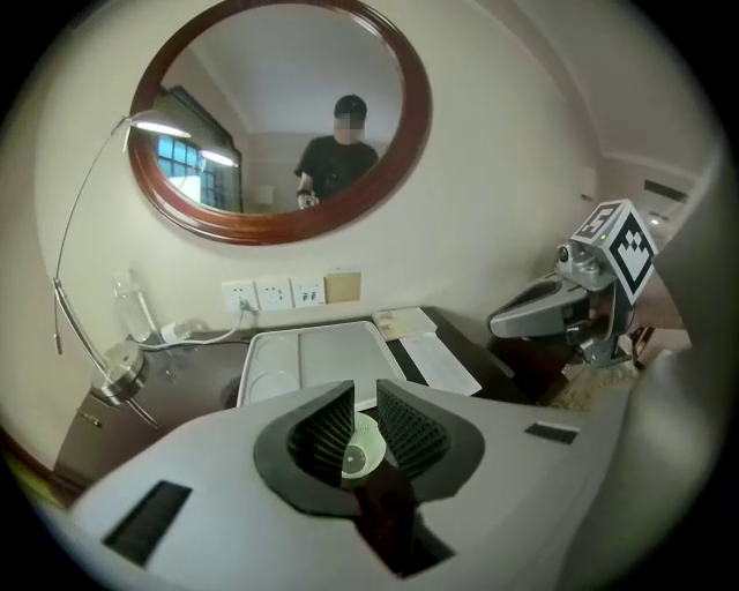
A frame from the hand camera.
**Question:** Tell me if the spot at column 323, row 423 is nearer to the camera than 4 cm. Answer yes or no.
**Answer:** No.

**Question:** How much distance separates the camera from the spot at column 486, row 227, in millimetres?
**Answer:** 582 mm.

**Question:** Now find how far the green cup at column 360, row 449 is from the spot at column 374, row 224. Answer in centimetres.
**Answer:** 49.6 cm.

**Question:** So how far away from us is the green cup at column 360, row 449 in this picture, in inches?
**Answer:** 8.8 in.

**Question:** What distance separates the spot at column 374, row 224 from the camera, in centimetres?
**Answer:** 45.4 cm.

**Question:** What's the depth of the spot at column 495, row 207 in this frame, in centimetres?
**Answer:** 55.3 cm.

